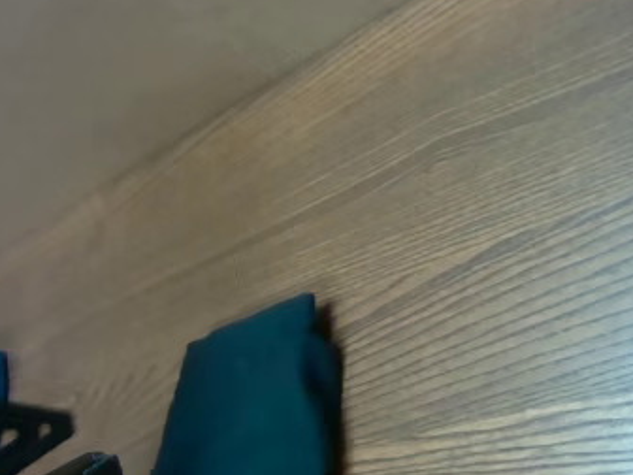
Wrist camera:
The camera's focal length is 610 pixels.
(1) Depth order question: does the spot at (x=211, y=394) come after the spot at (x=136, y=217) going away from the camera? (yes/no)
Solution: no
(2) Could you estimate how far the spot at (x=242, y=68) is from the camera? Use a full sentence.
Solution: The spot at (x=242, y=68) has a depth from the camera of 63.4 cm.
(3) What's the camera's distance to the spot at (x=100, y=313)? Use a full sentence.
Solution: The estimated depth of the spot at (x=100, y=313) from the camera is 73.4 cm.
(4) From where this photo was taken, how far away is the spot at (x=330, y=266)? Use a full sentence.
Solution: The range from the camera to the spot at (x=330, y=266) is 52.4 cm.
